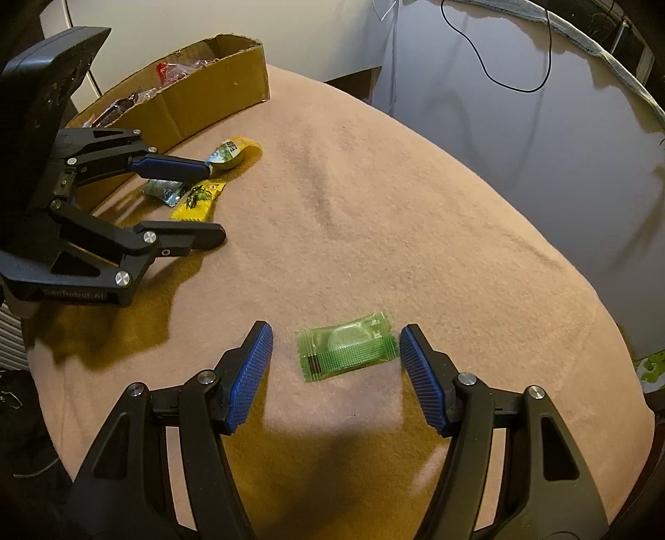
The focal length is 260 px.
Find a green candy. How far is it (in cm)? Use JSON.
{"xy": [347, 347], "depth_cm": 11.5}
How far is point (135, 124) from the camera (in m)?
0.137
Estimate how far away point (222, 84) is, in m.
0.168
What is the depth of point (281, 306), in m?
0.127
